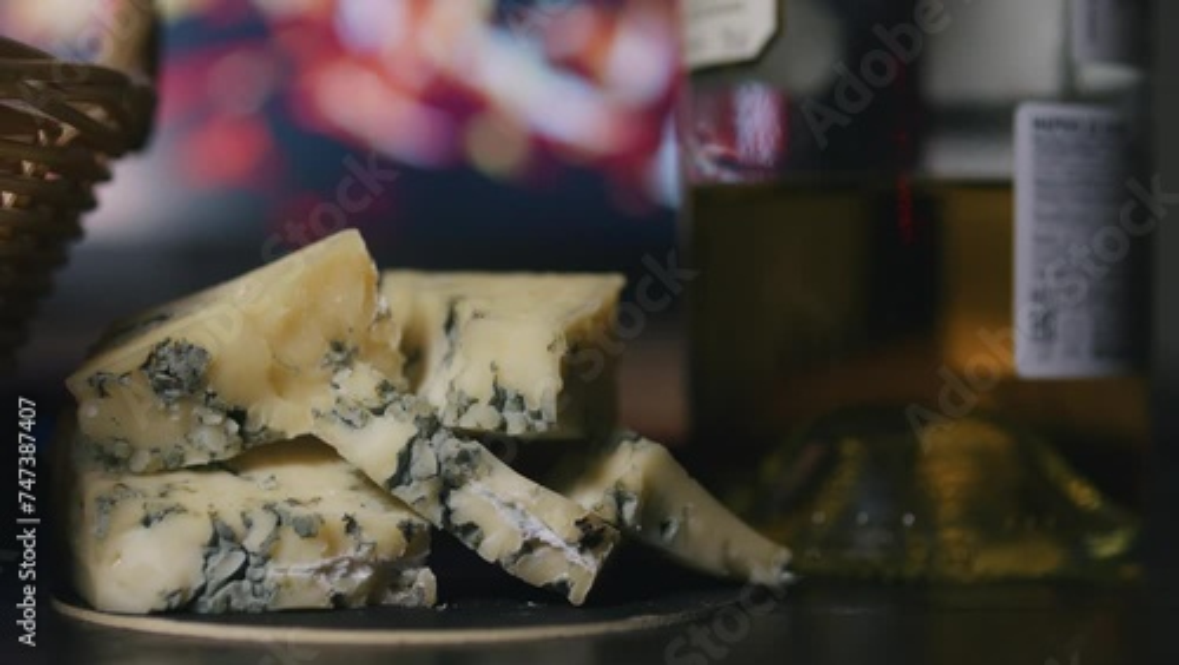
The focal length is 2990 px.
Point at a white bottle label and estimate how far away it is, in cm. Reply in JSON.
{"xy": [1074, 244], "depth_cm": 55.9}
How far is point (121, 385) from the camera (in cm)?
49.8
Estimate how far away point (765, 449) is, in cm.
57.9
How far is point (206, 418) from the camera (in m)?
0.499
